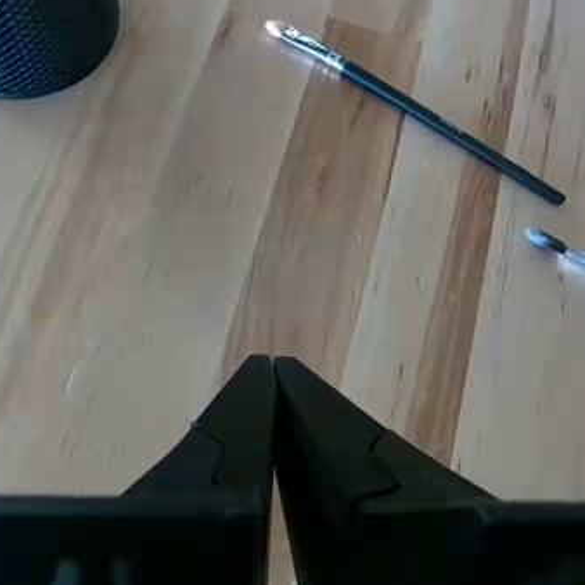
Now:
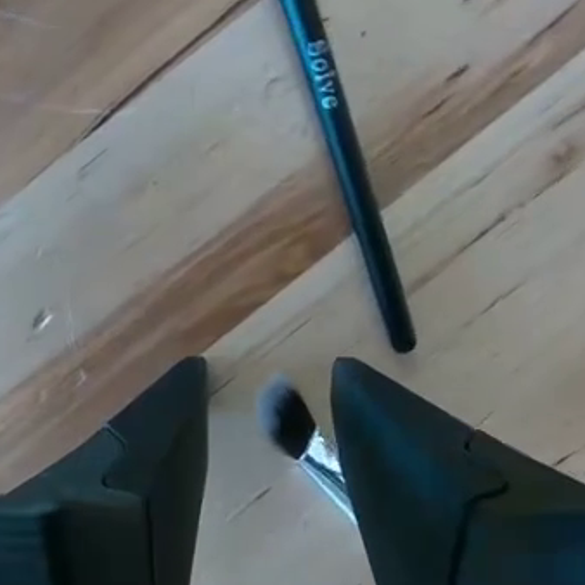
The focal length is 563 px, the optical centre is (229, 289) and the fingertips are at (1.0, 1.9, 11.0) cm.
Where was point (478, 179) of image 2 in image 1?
[526, 130]
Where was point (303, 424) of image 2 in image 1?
[557, 242]
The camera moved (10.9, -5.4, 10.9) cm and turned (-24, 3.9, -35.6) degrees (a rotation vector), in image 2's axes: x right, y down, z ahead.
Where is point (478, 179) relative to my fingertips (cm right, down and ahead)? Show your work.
In image 1: (526, 130)
Lens distortion: small
Without the rotation = (526, 130) rotated by (24, -3.9, 35.6) degrees = (634, 93)
Parallax in x = 634 - 478 = 156 px
Pixels from centre = 634 - 229 = 405 px
Depth = (focal length * move right - pixels from centre * move ahead) / parallax = (563 * 10.9 - 405 * 10.9) / 156 = (6136.7 - 4414.5) / 156 = 1722.2 / 156 = 11.0 cm
Right of the camera = (x - centre x) * depth / focal length = (478 - 229) * 11.0 / 563 = 4.9 cm
Down from the camera = (y - centre y) * depth / focal length = (179 - 289) * 11.0 / 563 = -2.1 cm
From the fingertips = (right, down, depth) - fingertips = (4.9, -2.1, 11.0) - (1.0, 1.9, 11.0) = (3.9, -4.0, 0.0) cm
Between the fingers? no
